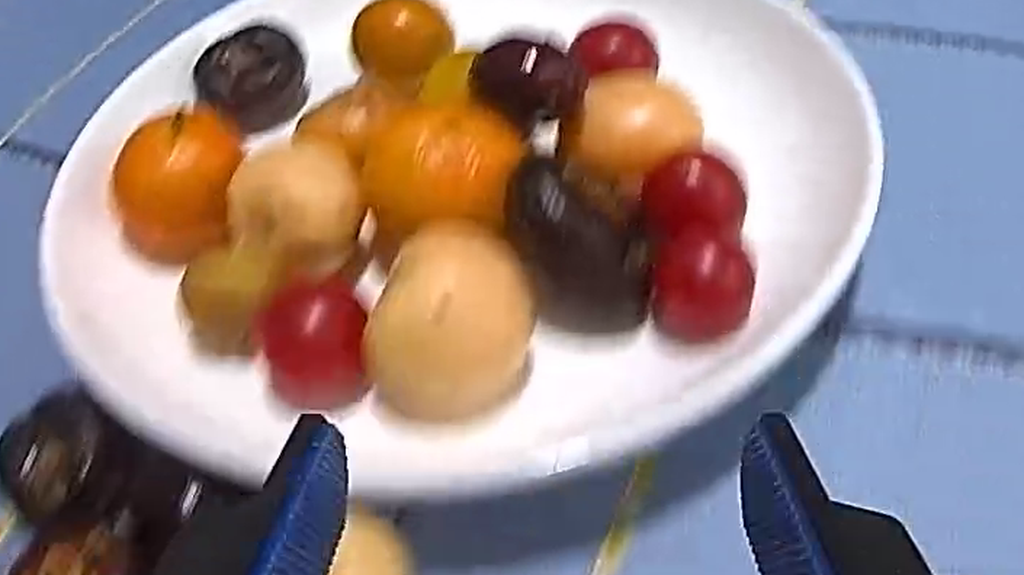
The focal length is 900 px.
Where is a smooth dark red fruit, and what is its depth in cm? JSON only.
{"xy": [699, 269], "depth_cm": 21.5}
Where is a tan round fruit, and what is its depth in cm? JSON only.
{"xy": [449, 341], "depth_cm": 19.9}
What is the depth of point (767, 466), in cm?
10.4
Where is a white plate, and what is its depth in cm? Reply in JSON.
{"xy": [779, 92], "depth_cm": 28.5}
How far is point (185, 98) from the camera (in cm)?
31.2
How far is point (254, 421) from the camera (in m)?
0.217
